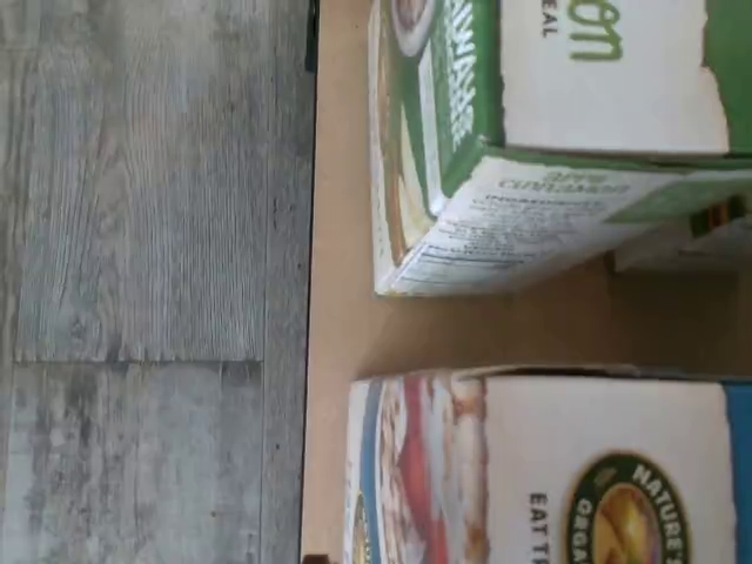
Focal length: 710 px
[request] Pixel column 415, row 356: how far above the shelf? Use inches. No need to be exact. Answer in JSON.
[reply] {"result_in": 0}
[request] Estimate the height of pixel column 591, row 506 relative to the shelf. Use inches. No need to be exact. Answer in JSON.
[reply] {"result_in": 8}
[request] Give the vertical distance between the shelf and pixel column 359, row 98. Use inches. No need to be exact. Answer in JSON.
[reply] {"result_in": 0}
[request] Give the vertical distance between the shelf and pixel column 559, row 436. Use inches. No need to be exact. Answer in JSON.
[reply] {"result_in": 8}
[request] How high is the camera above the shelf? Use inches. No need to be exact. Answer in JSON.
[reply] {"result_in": 13}
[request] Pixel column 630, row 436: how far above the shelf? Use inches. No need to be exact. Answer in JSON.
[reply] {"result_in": 8}
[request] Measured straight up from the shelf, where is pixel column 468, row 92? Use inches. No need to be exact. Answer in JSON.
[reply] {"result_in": 8}
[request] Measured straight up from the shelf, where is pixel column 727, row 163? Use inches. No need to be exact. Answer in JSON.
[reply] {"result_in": 8}
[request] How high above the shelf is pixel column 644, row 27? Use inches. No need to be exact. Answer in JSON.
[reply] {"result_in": 8}
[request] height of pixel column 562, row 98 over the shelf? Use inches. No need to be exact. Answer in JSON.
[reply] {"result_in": 8}
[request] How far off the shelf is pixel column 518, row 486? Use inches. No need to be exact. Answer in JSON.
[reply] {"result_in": 8}
